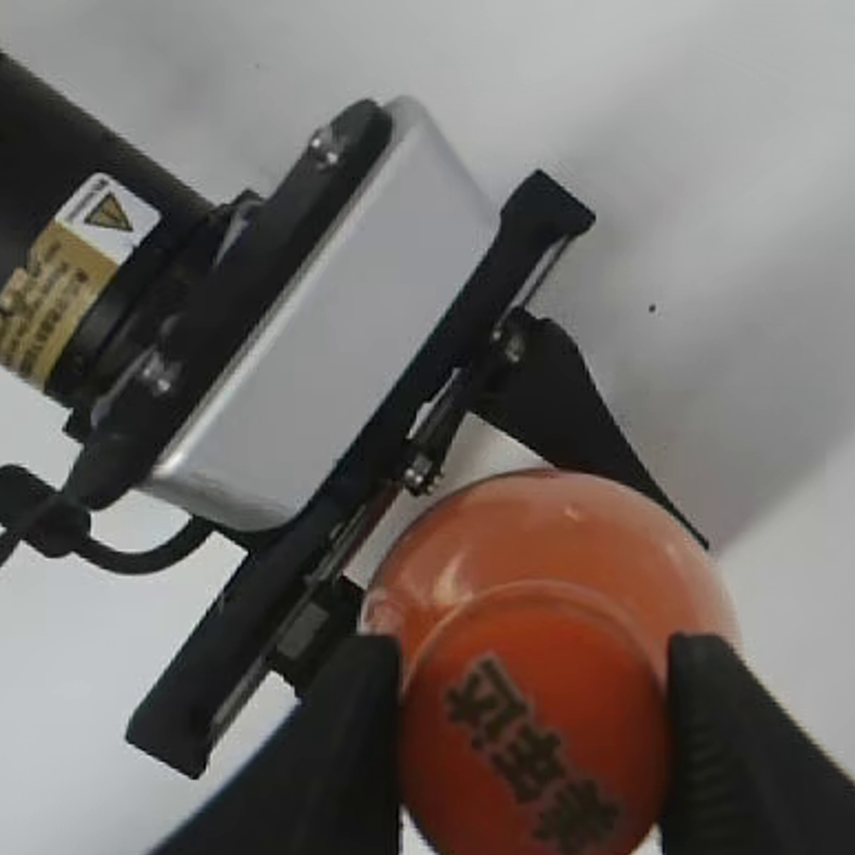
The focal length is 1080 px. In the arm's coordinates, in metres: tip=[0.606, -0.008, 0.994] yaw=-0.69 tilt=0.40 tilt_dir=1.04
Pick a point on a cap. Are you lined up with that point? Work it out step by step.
Cap: pixel (532, 749)
Spot straight below the gripper: (537, 721)
Error right in the image ≈ 0.000 m
Error up in the image ≈ 0.000 m
Image right, in the arm's axes = (cos(yaw), sin(yaw)) = (cos(-0.69), sin(-0.69)) = (0.771, -0.637)
Image up, in the arm's axes = (-sin(yaw), cos(yaw)) = (0.637, 0.771)
Move = error right × image right + error up × image up = 0.000 × (0.771, -0.637) + 0.000 × (0.637, 0.771) = (0.000, 0.000) m
Target = tip + move = (0.606, -0.008) + (0.000, 0.000) = (0.606, -0.008) m
Distance to move = √(0.000² + 0.000²) = 0.000 m
Lined up (within 0.02 m)? 0.000 < 0.02, so yes
